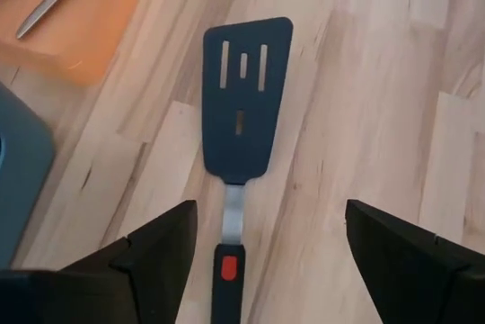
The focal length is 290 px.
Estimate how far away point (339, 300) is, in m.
0.265
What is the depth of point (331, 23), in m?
0.329
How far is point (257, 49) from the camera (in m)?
0.273
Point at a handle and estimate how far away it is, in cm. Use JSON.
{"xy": [229, 253], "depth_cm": 24.0}
